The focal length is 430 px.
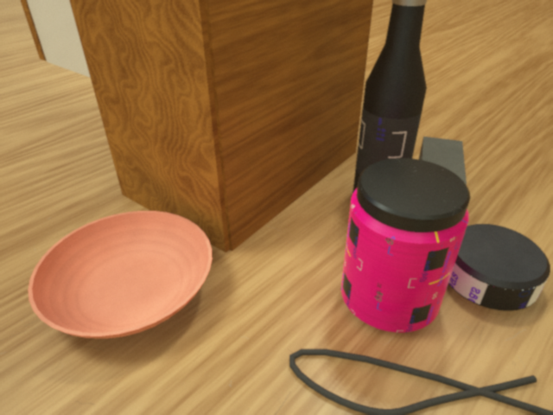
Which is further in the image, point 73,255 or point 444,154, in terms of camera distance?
point 444,154

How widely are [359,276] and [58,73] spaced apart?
0.812 meters

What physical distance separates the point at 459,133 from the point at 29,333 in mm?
599

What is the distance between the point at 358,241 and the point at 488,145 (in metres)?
0.394

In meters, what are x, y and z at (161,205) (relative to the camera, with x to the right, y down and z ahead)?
(-0.127, -0.002, 0.472)

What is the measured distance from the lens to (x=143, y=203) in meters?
0.497

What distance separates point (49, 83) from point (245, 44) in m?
0.646

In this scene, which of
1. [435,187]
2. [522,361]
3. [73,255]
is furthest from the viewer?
[73,255]

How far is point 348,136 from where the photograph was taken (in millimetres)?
561

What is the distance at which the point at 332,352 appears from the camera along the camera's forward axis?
0.335 metres

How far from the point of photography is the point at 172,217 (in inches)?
16.95

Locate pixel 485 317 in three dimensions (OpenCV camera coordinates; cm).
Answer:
(17.9, 9.4, 36.7)

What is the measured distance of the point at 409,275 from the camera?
309 millimetres

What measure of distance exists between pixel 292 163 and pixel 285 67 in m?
0.110

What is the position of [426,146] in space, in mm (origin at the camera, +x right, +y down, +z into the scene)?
(179, -73, 511)

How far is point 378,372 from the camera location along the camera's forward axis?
1.071 ft

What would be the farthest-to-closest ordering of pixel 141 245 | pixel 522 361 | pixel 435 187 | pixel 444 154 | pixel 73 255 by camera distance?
pixel 444 154
pixel 141 245
pixel 73 255
pixel 522 361
pixel 435 187

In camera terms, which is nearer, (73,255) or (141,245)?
(73,255)

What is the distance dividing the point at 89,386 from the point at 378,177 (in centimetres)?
26.6

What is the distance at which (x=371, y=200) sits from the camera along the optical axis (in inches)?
11.80

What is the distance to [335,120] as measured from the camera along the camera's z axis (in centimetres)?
51.6

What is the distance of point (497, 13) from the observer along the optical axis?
4.116ft
